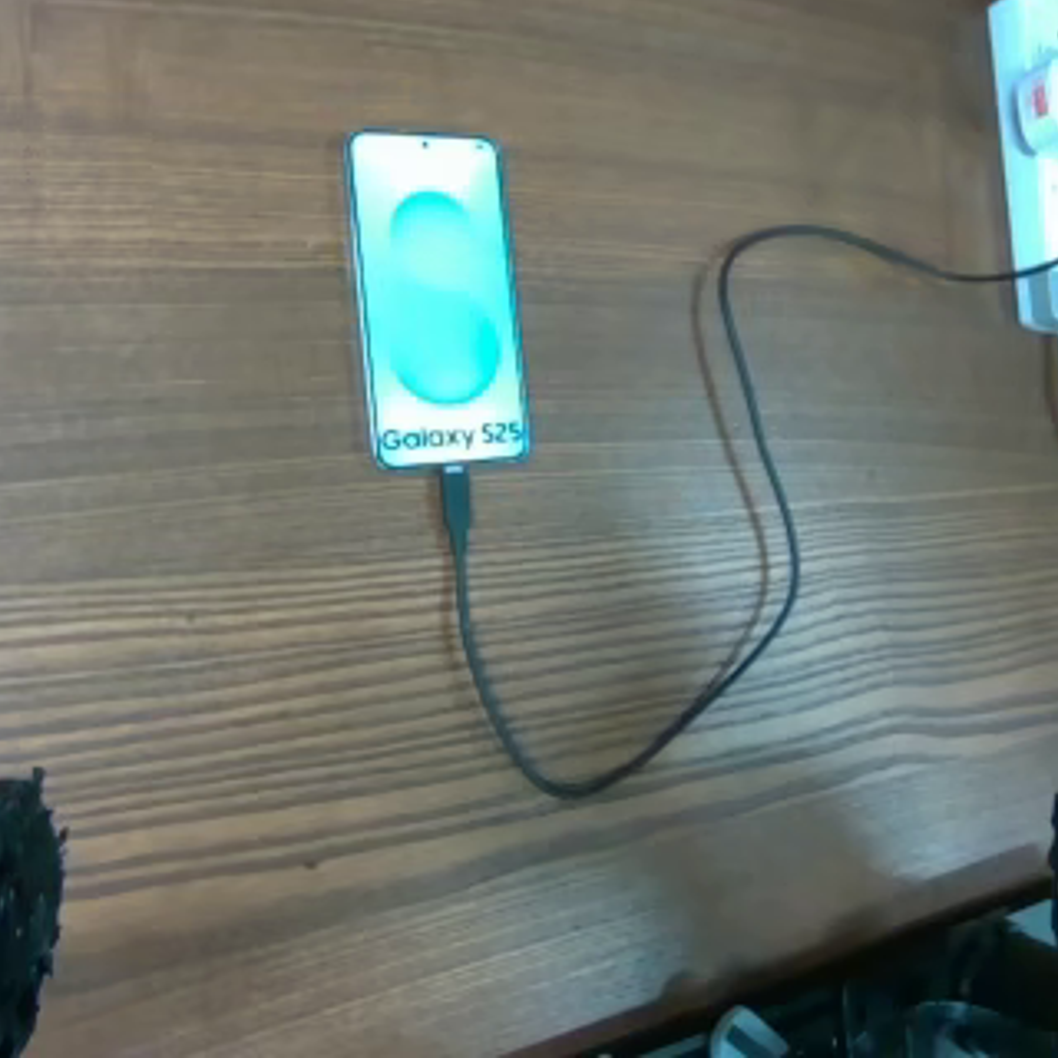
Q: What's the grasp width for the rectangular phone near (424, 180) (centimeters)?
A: 7.2 centimeters
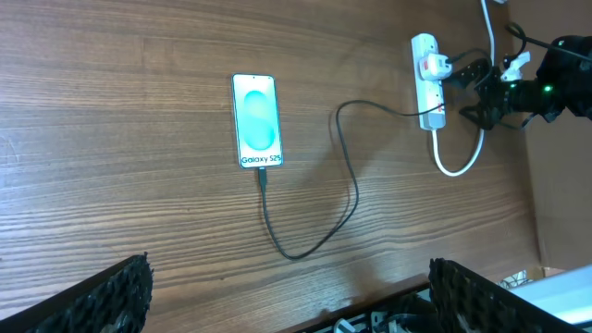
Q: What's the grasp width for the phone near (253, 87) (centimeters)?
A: 7.2 centimeters
